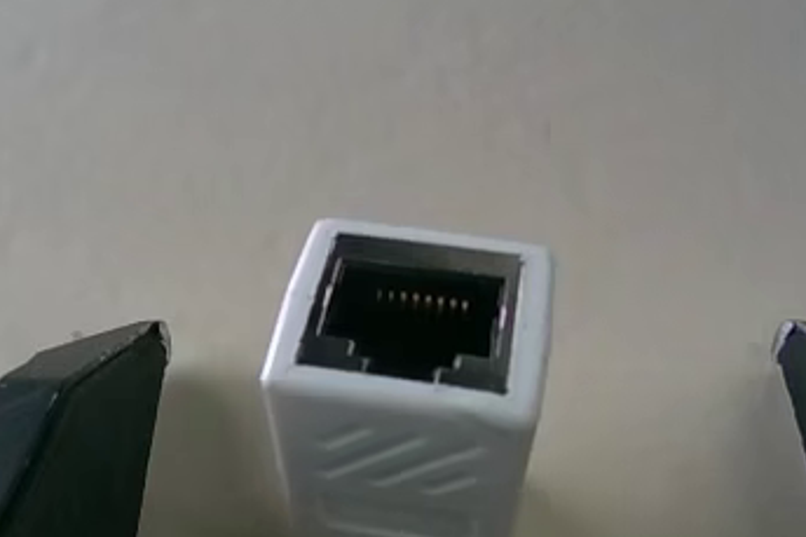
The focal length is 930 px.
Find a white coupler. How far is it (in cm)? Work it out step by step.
Location: (408, 411)
Edges: (265, 390), (533, 435)
Span in pixels = sqrt((533 - 265)^2 + (435 - 390)^2) = 272 px
True span ≈ 2.2 cm
Depth = focal length * true span / span in pixels = 930 * 2.2 / 272 = 7.5 cm
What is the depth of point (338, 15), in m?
0.155
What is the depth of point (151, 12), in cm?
15.6
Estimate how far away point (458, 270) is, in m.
0.084
